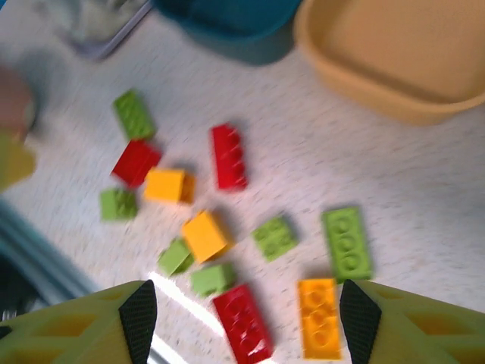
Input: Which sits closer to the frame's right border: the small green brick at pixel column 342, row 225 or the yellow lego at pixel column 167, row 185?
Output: the small green brick
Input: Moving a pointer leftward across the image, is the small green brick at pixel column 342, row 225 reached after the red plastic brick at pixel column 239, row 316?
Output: no
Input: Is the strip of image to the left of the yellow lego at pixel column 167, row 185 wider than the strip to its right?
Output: no
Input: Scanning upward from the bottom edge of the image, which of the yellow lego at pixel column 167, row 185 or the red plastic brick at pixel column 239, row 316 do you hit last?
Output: the yellow lego
